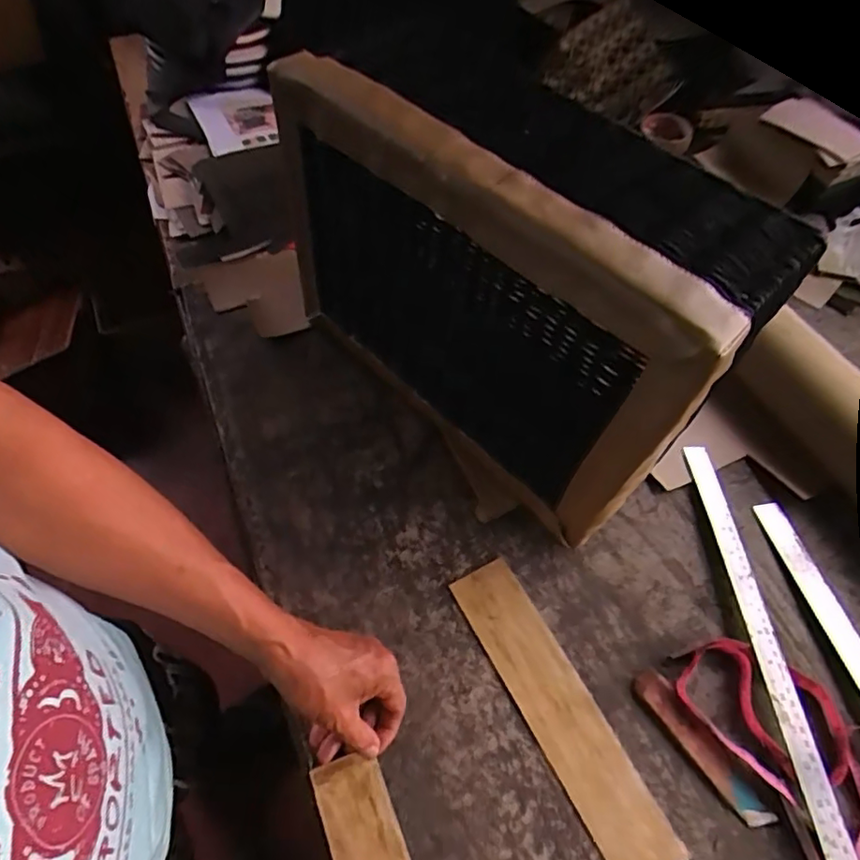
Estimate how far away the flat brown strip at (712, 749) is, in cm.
47.5
